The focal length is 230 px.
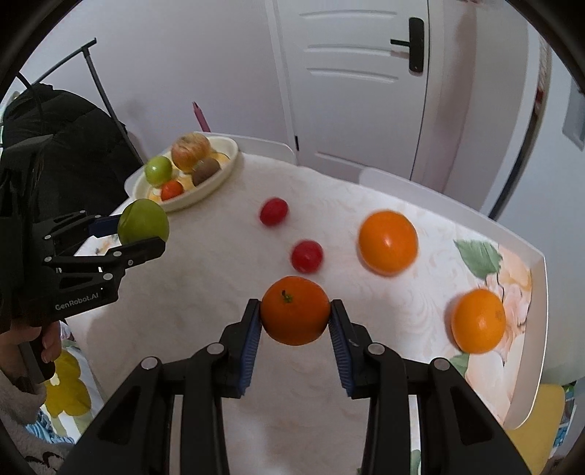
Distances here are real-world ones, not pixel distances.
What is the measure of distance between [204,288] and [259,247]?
0.073 meters

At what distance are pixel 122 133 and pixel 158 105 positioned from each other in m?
0.304

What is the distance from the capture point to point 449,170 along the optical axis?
871 millimetres

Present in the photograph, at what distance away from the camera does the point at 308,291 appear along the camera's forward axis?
0.354 ft

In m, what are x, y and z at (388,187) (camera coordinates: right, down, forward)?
(0.116, -0.075, 0.251)

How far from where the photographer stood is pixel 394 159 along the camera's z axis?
105.0 cm

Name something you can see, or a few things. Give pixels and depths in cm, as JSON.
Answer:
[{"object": "mandarin", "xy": [295, 315], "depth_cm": 10.0}]

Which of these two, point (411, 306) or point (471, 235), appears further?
point (471, 235)

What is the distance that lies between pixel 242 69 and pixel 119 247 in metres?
1.134

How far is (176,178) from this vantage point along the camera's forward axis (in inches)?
13.99

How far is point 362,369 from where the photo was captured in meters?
0.068

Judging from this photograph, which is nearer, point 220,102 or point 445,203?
point 445,203

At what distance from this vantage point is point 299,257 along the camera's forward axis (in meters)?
0.203

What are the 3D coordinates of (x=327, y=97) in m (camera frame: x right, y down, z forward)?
(0.183, -0.813, 0.991)

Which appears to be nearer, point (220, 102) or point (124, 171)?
point (124, 171)

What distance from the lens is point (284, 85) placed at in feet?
3.439

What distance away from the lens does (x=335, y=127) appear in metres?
1.124

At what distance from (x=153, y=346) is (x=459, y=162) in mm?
1026
